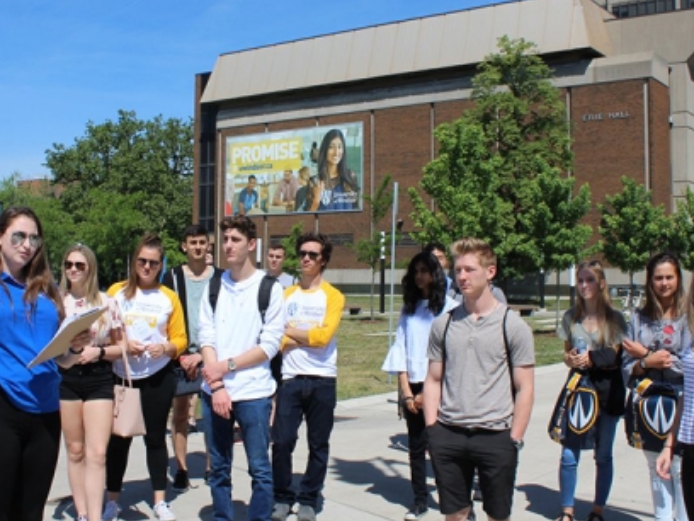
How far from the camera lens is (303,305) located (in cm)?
604

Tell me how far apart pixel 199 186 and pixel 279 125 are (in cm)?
1052

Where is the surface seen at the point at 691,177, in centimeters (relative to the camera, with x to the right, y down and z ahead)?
(2080, -498, 4890)

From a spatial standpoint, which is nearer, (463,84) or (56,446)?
(56,446)

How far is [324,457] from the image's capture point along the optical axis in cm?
597

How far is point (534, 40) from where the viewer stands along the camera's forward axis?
48.8 meters

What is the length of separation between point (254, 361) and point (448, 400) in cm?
134

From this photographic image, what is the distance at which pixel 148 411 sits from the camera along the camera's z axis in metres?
5.75

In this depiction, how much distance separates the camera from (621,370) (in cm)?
568

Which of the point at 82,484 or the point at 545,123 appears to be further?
the point at 545,123

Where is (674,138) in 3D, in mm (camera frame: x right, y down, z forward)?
(19861, -7372, 49192)

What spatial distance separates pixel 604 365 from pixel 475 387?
71.6 inches

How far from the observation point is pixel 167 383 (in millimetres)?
5854

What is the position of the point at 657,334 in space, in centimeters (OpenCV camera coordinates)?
(206, 49, 535)

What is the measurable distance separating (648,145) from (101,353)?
46.8m

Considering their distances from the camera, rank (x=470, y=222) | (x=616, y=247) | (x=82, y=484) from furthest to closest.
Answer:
1. (x=616, y=247)
2. (x=470, y=222)
3. (x=82, y=484)

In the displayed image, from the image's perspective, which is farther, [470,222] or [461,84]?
[461,84]

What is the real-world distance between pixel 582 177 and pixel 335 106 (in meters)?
18.7

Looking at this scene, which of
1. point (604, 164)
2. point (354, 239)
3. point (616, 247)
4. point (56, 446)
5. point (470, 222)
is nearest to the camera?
point (56, 446)

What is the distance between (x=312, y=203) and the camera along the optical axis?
59.8 metres

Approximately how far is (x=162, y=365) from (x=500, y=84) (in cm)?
3555

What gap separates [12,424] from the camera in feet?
11.5

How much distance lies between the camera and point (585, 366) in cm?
568
